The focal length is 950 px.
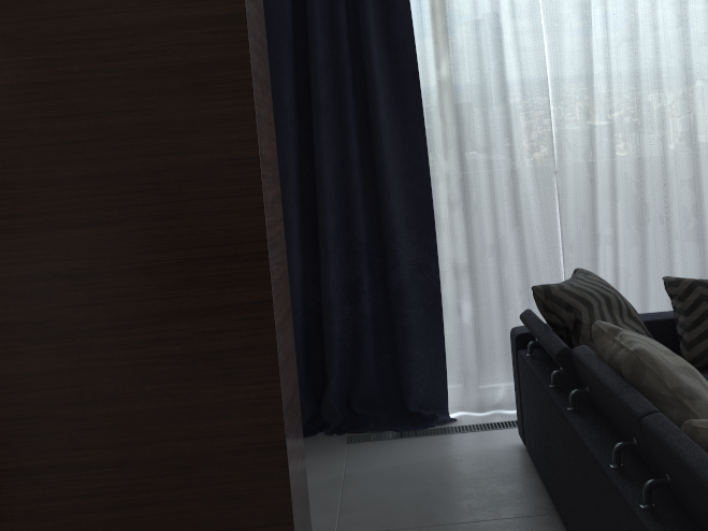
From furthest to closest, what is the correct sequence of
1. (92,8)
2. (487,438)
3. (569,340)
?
1. (487,438)
2. (569,340)
3. (92,8)

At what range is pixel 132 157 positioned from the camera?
2.79 meters

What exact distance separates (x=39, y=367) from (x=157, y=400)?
1.17 ft

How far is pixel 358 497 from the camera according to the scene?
143 inches

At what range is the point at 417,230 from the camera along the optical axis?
4.43 meters

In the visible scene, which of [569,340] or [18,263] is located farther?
[569,340]

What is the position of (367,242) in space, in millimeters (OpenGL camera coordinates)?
(67, 110, -4459)

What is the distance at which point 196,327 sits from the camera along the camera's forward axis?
112 inches

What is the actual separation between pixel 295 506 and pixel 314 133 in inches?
75.7

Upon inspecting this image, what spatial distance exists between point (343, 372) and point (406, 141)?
3.69ft

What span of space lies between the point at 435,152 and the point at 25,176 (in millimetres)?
2133

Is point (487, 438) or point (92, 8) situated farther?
point (487, 438)

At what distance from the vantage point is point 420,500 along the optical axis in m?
3.53

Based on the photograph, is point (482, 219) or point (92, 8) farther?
point (482, 219)

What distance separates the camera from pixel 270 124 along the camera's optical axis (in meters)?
3.09

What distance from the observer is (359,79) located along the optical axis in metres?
4.40

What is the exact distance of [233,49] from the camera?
274cm

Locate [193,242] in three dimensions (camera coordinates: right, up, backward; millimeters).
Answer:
(-465, 70, -2809)

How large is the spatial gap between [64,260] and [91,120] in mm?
414

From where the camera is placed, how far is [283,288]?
3.08 m

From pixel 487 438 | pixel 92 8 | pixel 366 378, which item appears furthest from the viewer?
pixel 366 378

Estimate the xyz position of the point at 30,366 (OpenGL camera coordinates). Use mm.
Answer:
(-939, -288, -2861)

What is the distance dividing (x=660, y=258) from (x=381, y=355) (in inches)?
55.5
